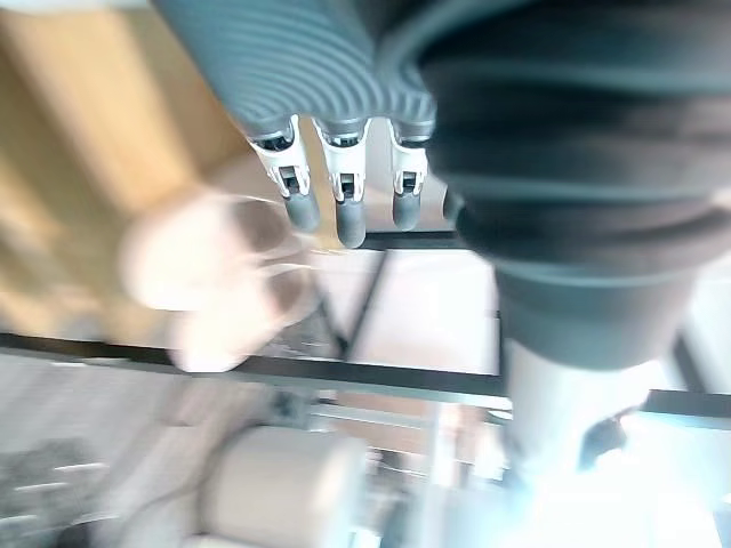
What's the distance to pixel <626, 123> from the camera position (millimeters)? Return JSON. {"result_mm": 46}
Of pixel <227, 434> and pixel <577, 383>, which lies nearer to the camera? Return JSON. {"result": "pixel <577, 383>"}
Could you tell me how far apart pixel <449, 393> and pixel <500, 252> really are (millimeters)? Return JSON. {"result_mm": 263}
